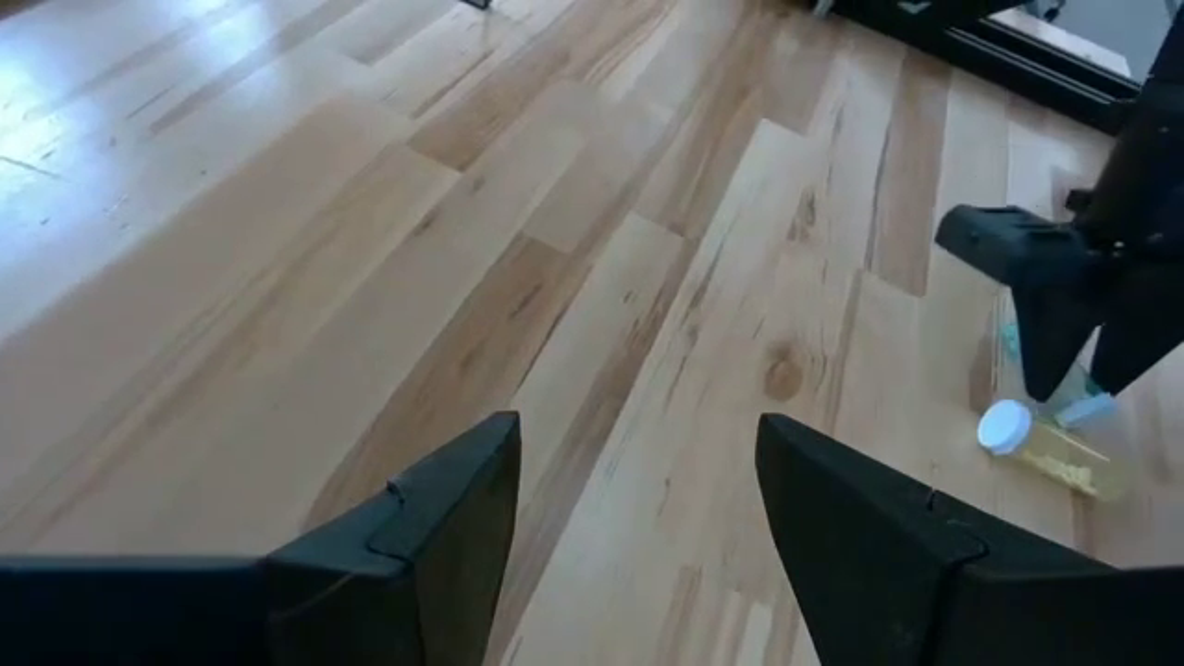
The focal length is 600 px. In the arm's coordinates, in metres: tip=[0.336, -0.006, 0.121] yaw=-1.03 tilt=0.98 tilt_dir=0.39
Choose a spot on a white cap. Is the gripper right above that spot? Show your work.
White cap: pixel (1005, 424)
Where the gripper would land: (544, 600)
Gap right in the image ≈ 0.220 m
Gap up in the image ≈ 0.085 m
Image right, in the arm's axes = (cos(yaw), sin(yaw)) = (cos(-1.03), sin(-1.03)) = (0.515, -0.857)
Image up, in the arm's axes = (-sin(yaw), cos(yaw)) = (0.857, 0.515)
Move = gap right · image right + gap up · image up = 0.220 · (0.515, -0.857) + 0.085 · (0.857, 0.515) = (0.186, -0.145) m
New position = tip + move = (0.336, -0.006) + (0.186, -0.145) = (0.522, -0.151) m
Length of the move = √(0.186² + (-0.145)²) = 0.236 m
Lined up (within 0.02 m)? 0.236 ≥ 0.02, so no
